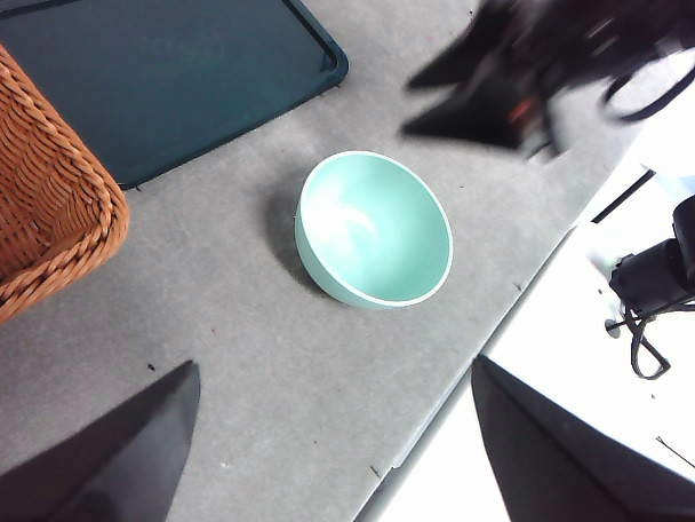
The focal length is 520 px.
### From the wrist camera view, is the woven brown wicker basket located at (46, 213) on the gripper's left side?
yep

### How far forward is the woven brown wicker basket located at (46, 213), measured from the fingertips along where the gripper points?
18.4 cm

